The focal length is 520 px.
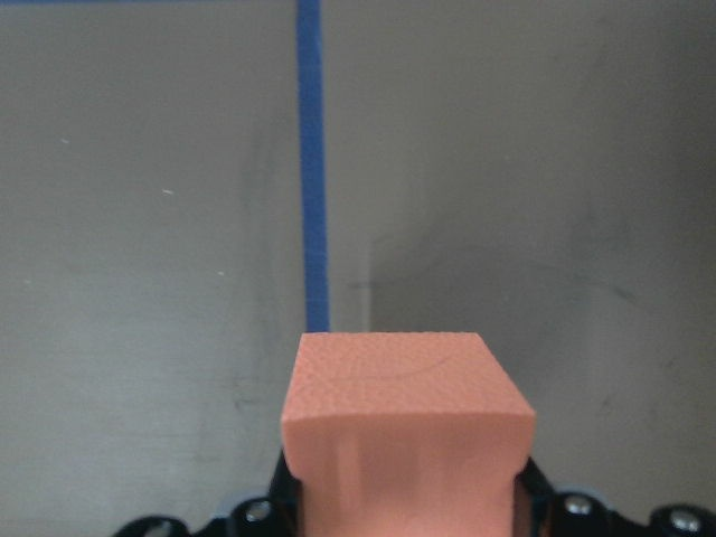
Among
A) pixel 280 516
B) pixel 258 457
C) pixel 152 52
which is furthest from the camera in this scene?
pixel 258 457

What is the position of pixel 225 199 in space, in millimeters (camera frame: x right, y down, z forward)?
(-55, -29, 213)

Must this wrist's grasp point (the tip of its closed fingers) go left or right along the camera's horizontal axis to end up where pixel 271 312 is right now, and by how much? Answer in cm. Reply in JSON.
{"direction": "left", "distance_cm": 4.9}

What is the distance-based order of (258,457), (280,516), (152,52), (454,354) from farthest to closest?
1. (258,457)
2. (152,52)
3. (454,354)
4. (280,516)

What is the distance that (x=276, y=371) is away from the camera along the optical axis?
0.22m

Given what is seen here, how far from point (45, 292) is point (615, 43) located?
0.25m

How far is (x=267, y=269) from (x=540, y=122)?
12.6 cm

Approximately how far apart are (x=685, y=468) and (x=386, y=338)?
16.2 centimetres

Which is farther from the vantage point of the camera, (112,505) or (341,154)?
(112,505)

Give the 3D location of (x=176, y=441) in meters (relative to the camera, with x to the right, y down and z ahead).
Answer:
(-0.080, 0.075, 0.227)

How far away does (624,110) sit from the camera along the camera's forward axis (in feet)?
0.68

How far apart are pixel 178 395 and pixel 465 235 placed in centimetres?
14.0

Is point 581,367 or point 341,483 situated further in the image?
point 581,367

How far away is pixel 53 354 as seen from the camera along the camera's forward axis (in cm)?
22.2

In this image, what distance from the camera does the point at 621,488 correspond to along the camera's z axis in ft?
0.76

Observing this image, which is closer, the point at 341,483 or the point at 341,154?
the point at 341,483

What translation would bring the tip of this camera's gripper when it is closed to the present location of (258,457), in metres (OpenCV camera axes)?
(-0.056, 0.024, 0.068)

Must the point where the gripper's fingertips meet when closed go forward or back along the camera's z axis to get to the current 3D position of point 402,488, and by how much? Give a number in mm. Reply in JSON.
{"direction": "back", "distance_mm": 39}

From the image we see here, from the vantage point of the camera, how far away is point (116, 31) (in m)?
0.20

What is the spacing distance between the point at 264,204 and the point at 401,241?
5.8cm

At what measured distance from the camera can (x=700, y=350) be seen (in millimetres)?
221

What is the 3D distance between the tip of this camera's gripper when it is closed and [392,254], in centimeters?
8.5

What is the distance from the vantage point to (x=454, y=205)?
0.21m

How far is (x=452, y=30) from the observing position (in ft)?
0.67

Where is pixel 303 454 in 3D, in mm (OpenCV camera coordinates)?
(-13, 42, 119)

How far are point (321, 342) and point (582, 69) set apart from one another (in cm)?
14.9

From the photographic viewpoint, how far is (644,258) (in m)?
0.22
